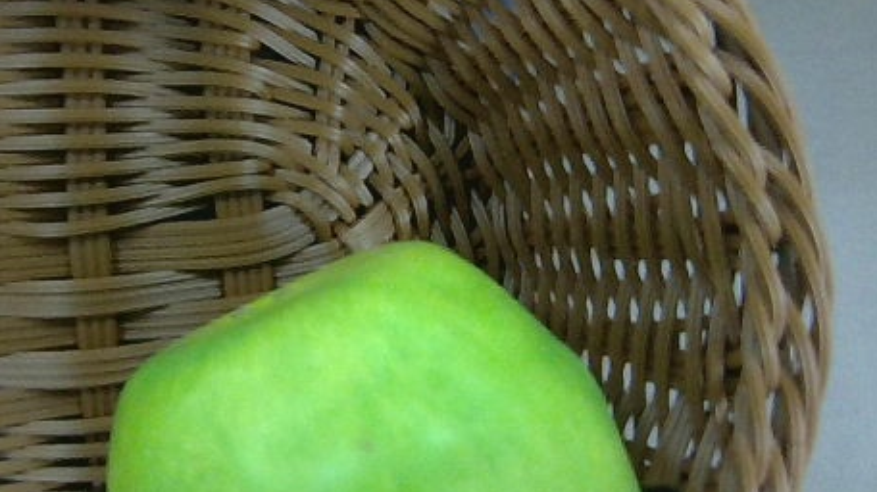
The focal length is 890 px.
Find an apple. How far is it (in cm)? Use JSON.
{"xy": [370, 466], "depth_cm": 12.4}
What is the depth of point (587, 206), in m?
0.19
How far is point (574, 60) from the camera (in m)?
0.17
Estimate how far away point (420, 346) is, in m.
0.13
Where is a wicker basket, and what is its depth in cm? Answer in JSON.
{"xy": [87, 37], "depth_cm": 19.1}
